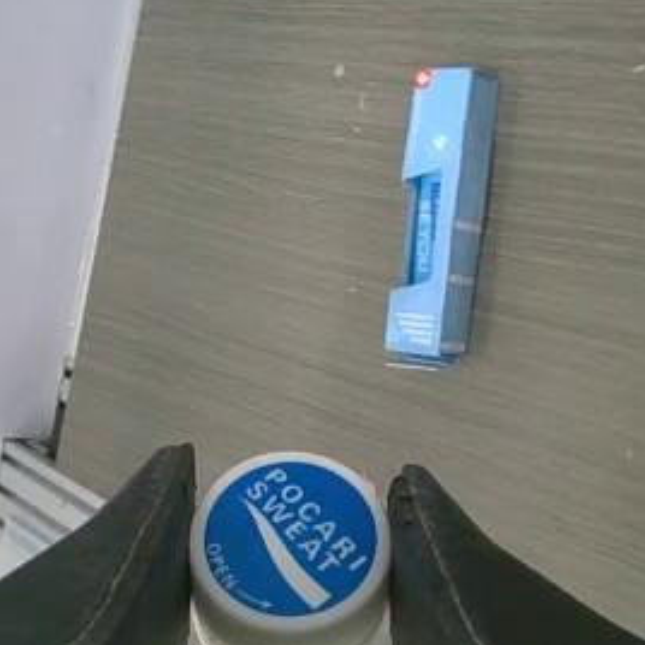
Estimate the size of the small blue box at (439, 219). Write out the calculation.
Physical size ≈ 16.2 cm
Endpoints: (423, 362), (458, 68)
Size in pixels = sqrt((458 - 423)^2 + (362 - 68)^2) = 296 px
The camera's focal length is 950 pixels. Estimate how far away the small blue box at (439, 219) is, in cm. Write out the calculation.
Distance = focal length * physical size / size in pixels = 950 * 16.2 / 296 = 52.0 cm
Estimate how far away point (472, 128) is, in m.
0.52
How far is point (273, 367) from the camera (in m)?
0.64
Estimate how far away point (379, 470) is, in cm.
58.5
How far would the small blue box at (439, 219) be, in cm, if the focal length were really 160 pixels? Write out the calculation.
Distance = focal length * physical size / size in pixels = 160 * 16.2 / 296 = 8.8 cm
